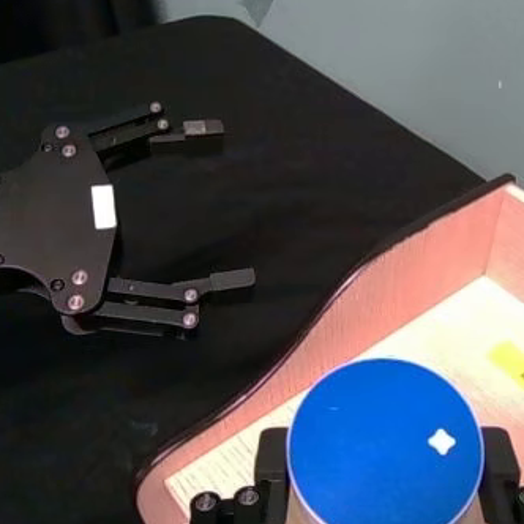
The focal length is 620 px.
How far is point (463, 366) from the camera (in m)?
0.263
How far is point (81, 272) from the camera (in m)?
0.237
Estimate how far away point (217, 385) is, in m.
0.351
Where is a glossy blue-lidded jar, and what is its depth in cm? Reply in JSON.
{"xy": [385, 437], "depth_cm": 14.8}
